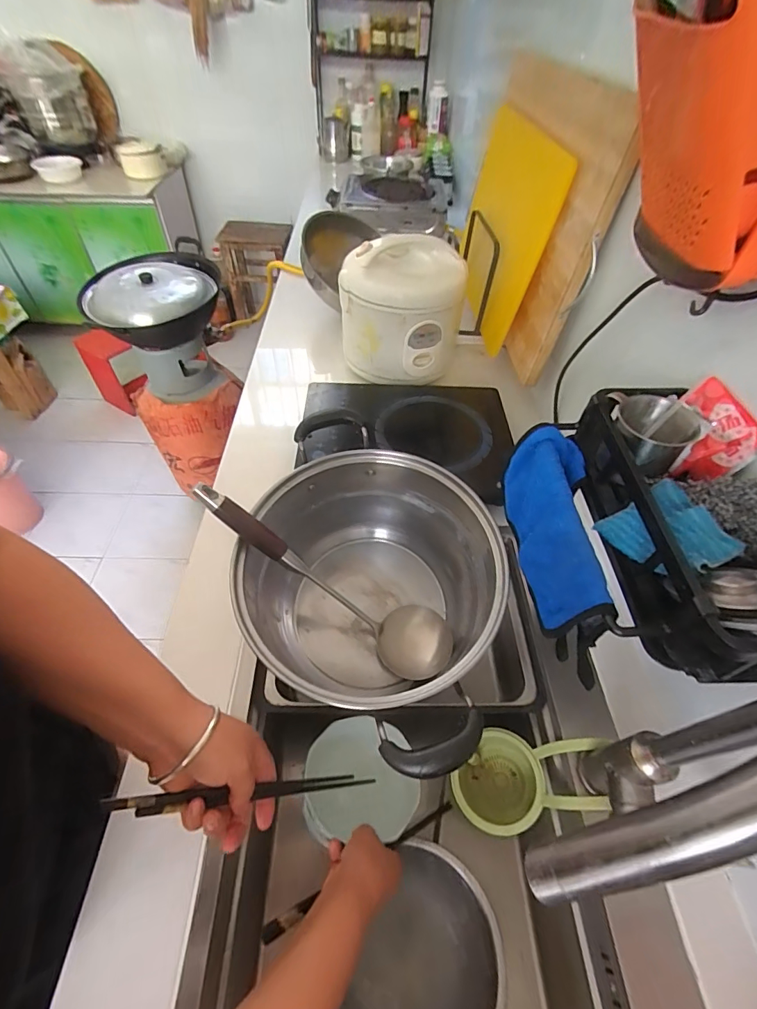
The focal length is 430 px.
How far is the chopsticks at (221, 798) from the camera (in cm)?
39.6
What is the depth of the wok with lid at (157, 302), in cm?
114.7
